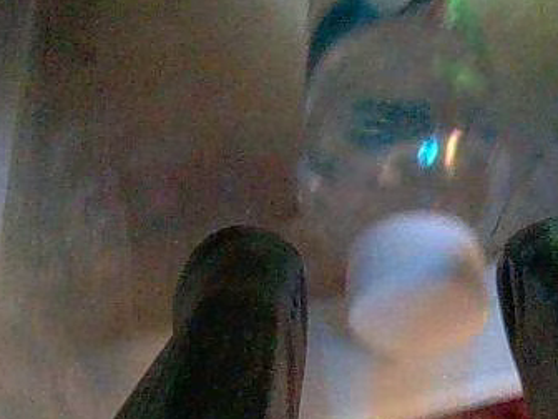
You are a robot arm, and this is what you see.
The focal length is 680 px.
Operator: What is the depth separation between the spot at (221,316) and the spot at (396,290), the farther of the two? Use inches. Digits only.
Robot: 2.3
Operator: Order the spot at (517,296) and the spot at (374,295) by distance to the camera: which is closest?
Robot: spot at (517,296)
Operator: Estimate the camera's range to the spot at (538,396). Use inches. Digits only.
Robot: 3.3
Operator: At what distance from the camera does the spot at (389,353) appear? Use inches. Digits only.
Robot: 5.5
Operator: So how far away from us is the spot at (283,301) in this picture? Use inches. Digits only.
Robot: 3.1
